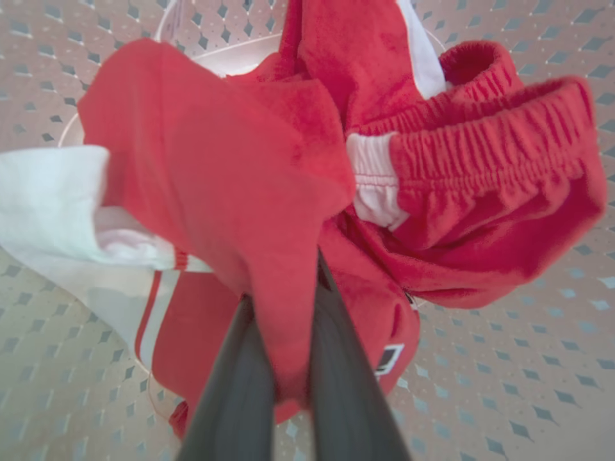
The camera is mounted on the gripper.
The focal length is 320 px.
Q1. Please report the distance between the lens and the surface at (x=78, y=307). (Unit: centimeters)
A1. The camera is 14 cm from the surface at (x=78, y=307).

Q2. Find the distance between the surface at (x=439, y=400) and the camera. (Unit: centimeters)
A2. Looks like 16 cm.

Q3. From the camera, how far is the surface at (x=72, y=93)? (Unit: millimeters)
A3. The depth is 129 mm.

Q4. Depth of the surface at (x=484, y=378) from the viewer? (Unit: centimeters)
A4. Somewhere near 16 cm.

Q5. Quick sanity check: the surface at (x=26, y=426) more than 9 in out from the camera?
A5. Nope

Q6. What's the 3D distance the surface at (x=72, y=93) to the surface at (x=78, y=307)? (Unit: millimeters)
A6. approx 97 mm

